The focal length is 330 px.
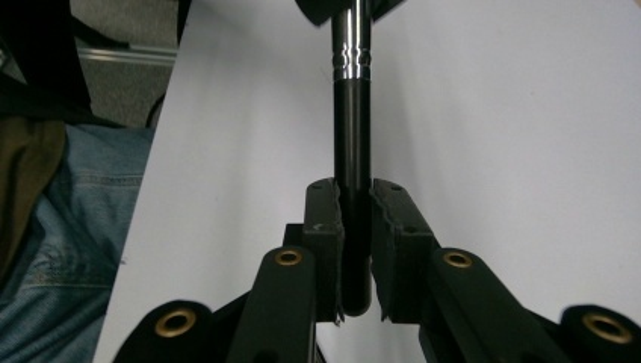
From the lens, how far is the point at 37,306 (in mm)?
223

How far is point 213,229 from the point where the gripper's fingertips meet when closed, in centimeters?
10.8

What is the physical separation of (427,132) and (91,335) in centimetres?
29.4

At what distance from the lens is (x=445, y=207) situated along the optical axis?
220 mm

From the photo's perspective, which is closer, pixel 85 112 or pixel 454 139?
pixel 454 139

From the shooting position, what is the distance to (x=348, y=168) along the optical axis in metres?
0.097

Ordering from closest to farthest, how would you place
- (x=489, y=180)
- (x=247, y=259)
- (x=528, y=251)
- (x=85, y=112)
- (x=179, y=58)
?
(x=247, y=259) < (x=528, y=251) < (x=489, y=180) < (x=179, y=58) < (x=85, y=112)

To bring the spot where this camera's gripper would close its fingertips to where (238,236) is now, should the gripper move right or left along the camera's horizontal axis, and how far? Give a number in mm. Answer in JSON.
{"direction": "left", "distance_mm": 56}

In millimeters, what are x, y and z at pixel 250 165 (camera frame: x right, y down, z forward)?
(-45, -11, 217)

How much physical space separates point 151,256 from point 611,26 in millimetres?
526

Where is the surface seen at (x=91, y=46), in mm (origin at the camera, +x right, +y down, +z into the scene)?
(-782, -470, 1119)

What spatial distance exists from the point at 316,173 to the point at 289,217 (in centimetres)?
3.7

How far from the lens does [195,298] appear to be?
6.74 inches

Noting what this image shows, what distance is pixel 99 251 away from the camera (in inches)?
10.57

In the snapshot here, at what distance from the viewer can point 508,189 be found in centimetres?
23.5

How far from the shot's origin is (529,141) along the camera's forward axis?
0.264 meters

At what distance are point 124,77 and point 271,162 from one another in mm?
1089

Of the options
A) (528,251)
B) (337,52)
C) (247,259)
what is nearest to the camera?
(337,52)

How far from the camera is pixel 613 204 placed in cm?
24.0

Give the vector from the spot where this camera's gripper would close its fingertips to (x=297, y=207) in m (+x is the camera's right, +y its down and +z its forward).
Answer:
(-0.023, 0.008, 0.094)

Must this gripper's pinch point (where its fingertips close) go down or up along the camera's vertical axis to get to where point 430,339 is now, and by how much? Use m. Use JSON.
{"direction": "down", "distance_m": 0.025}

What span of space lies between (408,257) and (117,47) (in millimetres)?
1369

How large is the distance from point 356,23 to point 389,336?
0.505 feet

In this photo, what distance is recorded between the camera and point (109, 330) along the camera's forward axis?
0.522 ft

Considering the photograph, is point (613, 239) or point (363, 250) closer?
point (363, 250)

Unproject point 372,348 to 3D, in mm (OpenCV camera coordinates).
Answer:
(28, 86, 170)
